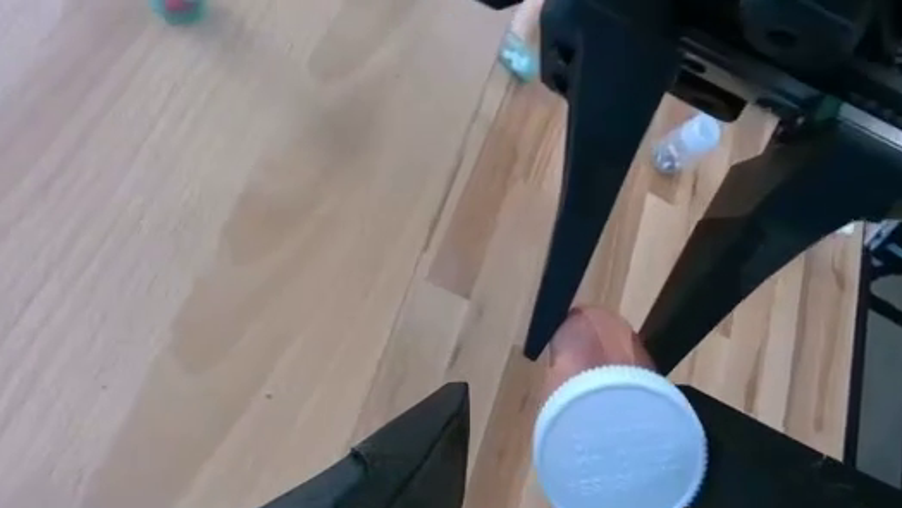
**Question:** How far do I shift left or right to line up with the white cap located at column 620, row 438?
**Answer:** 0.3 centimetres to the right

